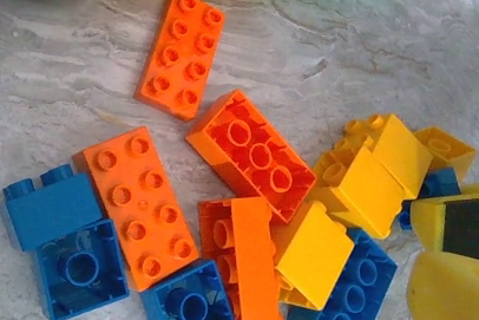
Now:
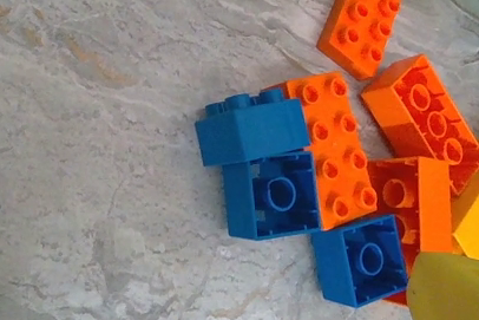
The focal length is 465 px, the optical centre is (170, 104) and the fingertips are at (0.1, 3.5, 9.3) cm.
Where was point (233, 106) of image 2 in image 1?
[14, 194]
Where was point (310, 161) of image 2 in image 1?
[112, 228]
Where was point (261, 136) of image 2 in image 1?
[38, 223]
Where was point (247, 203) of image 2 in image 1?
[43, 287]
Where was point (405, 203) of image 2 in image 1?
[229, 243]
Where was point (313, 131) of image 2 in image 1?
[113, 197]
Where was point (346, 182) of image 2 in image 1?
[157, 239]
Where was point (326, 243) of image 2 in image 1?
[147, 302]
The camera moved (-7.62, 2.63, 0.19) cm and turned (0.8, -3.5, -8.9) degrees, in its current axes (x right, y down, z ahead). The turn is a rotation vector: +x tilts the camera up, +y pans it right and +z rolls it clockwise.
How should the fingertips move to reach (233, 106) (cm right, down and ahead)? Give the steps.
In image 1: (14, 194)
Lens distortion: small
With the camera's turn undone = (14, 194) rotated by (-0.8, 3.5, 8.9) degrees = (32, 176)
Shift in x = 32 − 233 = -201 px
Pixels from centre = 32 − 170 = -138 px
Depth = (focal length × move right − pixels from centre × move ahead) ÷ shift = (465 × (-7.62) − (-138) × 0.19) ÷ (-201) = (-3543.3 − (-26.22)) ÷ (-201) = -3517.08 ÷ (-201) = 17.5 cm
Right of the camera = (x − centre x) × depth ÷ focal length = (233 − 170) × 17.5 ÷ 465 = 2.4 cm
Down from the camera = (y − centre y) × depth ÷ focal length = (106 − 104) × 17.5 ÷ 465 = 0.1 cm
Offset = (right, down, depth) − fingertips = (2.4, 0.1, 17.5) − (0.1, 3.5, 9.3) = (2.3, -3.4, 8.2) cm
Between the fingers? no
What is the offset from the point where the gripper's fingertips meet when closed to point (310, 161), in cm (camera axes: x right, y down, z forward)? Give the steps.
In image 1: (112, 228)
Lens distortion: small
With the camera's turn undone = (112, 228) rotated by (-0.8, 3.5, 8.9) degrees = (122, 226)
Shift in x = 122 − 310 = -188 px
Pixels from centre = 122 − 170 = -48 px
Depth = (focal length × move right − pixels from centre × move ahead) ÷ shift = (465 × (-7.62) − (-48) × 0.19) ÷ (-188) = (-3543.3 − (-9.12)) ÷ (-188) = -3534.18 ÷ (-188) = 18.8 cm
Right of the camera = (x − centre x) × depth ÷ focal length = (310 − 170) × 18.8 ÷ 465 = 5.7 cm
Down from the camera = (y − centre y) × depth ÷ focal length = (161 − 104) × 18.8 ÷ 465 = 2.3 cm
Offset = (right, down, depth) − fingertips = (5.7, 2.3, 18.8) − (0.1, 3.5, 9.3) = (5.6, -1.2, 9.5) cm
Between the fingers? no
